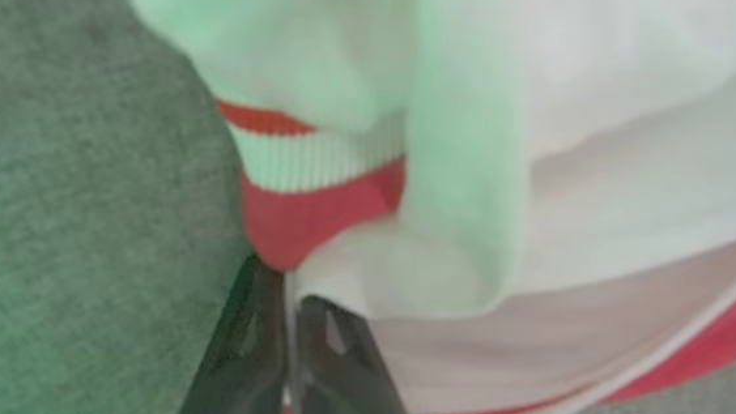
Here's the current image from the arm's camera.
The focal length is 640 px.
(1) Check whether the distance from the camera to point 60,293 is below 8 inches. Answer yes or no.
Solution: Yes
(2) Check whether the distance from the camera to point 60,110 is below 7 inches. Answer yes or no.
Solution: Yes
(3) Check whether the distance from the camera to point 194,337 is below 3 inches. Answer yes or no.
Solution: No
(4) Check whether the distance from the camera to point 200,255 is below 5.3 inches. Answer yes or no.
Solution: Yes
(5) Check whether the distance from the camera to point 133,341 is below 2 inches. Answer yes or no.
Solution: No
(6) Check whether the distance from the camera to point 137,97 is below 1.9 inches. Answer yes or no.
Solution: No
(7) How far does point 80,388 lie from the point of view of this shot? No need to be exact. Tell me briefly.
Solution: Maybe 4 inches.
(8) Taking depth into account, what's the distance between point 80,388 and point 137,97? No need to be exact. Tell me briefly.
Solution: Roughly 2 inches.
